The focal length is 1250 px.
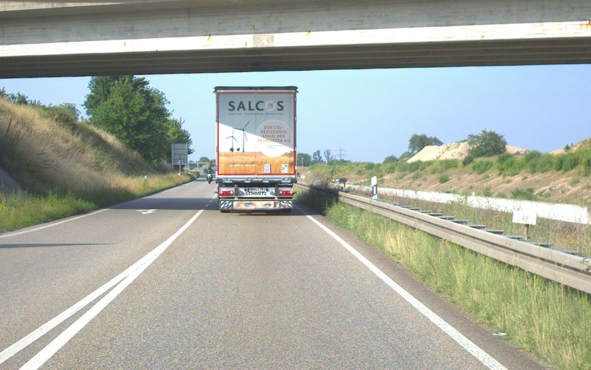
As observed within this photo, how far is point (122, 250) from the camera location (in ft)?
74.9

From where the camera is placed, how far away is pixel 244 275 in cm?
1806

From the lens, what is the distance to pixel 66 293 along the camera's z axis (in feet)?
49.3

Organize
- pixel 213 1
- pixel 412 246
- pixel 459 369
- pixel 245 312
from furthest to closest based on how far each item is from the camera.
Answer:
pixel 213 1, pixel 412 246, pixel 245 312, pixel 459 369

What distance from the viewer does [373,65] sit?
44244mm

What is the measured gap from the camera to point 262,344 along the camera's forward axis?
11002 mm

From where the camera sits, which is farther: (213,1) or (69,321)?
(213,1)

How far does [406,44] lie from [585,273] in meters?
22.8

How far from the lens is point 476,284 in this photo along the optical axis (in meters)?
14.2

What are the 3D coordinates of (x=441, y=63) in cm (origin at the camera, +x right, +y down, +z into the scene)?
(502, -413, 4300)

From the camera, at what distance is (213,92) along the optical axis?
127 feet

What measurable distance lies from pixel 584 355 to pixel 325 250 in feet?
46.3

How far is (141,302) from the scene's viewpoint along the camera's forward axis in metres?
14.2

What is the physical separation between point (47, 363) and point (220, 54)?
97.0ft

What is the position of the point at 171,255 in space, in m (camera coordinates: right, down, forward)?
(-2.16, 1.21, 21.75)

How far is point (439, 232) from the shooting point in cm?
2005

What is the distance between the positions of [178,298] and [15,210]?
69.1 ft

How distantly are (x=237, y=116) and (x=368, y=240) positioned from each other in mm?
13371

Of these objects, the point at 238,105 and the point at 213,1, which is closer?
the point at 213,1

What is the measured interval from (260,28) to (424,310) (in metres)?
22.4

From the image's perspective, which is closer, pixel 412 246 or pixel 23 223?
pixel 412 246

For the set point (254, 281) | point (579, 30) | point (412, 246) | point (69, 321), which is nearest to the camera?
point (69, 321)

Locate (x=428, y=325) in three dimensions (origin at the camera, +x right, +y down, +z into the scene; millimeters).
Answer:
(1342, 1402, 12622)
